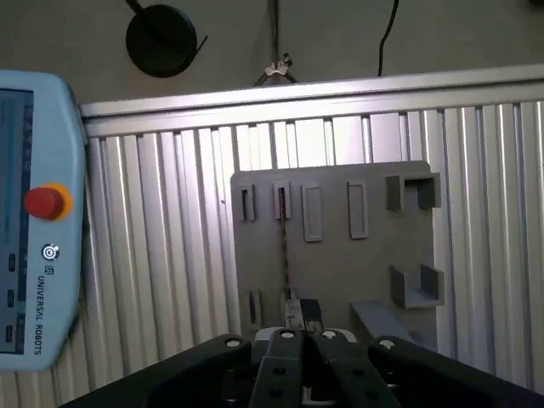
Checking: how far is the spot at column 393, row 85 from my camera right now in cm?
about 34.7 cm
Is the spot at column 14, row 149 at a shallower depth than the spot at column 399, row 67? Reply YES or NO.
YES
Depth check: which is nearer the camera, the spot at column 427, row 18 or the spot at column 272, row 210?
the spot at column 272, row 210
